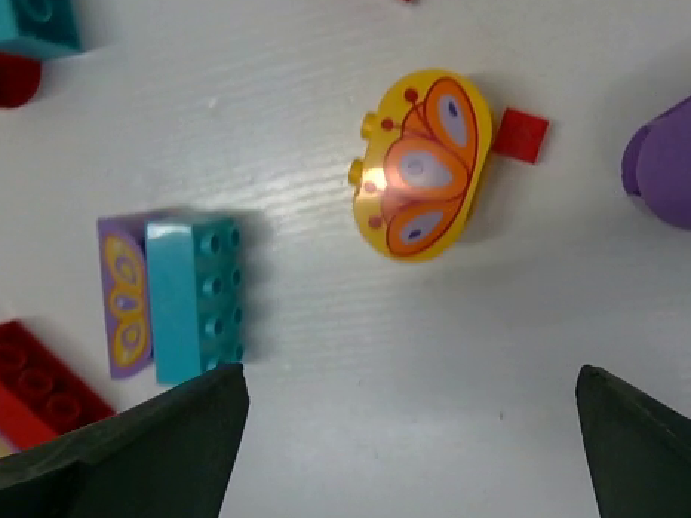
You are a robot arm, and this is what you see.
Looking at the small teal brick at (193,272) and the purple brick at (120,235), the one closer to the robot's fingers is the small teal brick.
Relative to the gripper, the lego at (25,392) is on the left.
The fingertips would come level with the lego at (25,392) after a forward move of 45 mm.
